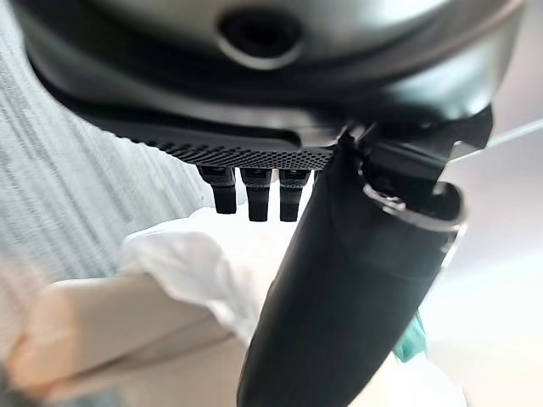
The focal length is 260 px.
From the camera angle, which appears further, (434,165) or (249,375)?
(249,375)

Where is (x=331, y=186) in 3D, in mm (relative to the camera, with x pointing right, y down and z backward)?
(14, -8, -78)

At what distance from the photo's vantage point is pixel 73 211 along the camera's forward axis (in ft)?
2.252

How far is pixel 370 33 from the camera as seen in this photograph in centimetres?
4.6

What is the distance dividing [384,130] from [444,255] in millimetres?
39

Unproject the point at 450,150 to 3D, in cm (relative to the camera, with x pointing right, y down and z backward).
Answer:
(4.8, -1.8, -7.4)

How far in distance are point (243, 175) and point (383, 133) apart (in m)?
0.089

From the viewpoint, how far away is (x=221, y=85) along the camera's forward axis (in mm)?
53

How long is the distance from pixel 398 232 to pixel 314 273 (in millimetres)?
28

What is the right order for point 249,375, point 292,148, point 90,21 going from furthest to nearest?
point 249,375, point 292,148, point 90,21

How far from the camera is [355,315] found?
0.261 feet

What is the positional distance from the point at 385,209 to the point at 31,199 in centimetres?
83.8

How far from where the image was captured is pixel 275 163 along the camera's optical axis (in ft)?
0.318

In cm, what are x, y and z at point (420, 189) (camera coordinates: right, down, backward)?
(4.1, -0.7, -7.7)

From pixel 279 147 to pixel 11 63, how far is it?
3.198 ft

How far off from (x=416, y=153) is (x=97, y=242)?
861 millimetres

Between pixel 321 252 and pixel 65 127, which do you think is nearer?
pixel 321 252

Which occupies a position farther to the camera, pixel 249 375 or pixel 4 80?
pixel 4 80

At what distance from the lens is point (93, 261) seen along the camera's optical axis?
70.4 cm

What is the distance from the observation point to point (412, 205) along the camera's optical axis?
0.073m

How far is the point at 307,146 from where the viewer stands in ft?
0.224

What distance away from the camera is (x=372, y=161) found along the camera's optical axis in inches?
3.09

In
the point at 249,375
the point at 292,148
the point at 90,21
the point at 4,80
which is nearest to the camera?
the point at 90,21
